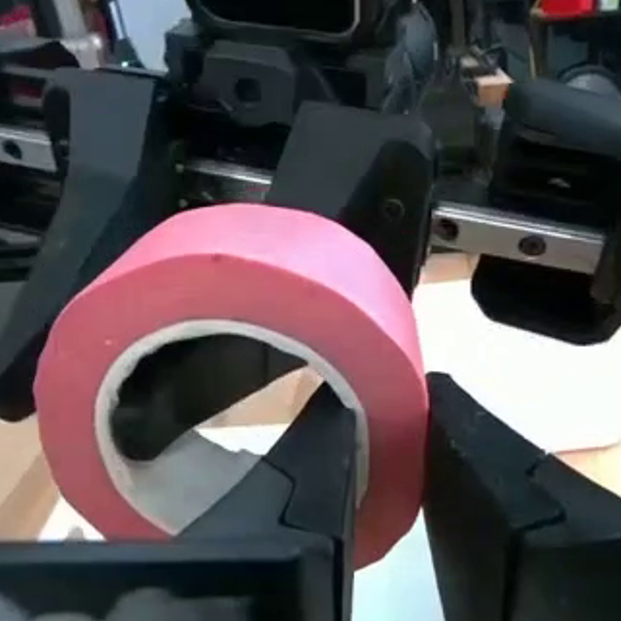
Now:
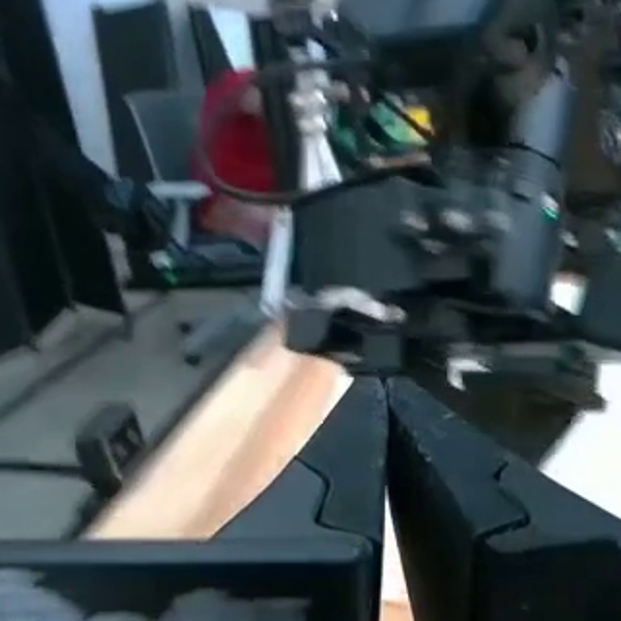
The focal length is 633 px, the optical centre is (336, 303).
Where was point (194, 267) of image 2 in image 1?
out of view
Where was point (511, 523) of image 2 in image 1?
on the gripper
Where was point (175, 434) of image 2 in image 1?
out of view
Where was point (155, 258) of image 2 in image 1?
out of view
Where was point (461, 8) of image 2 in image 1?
moved
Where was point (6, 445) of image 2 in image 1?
out of view
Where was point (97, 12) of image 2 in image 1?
out of view
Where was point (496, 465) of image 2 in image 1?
on the gripper
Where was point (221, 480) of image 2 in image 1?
out of view
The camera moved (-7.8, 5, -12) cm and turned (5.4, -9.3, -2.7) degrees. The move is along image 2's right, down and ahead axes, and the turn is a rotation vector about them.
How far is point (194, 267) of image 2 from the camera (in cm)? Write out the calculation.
Same point in image 1: out of view, so can't triangulate
Depth ≈ 92.3 cm
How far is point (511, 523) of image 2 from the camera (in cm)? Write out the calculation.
Same point in image 1: it moves with the camera, so can't triangulate
Depth ≈ 6.0 cm
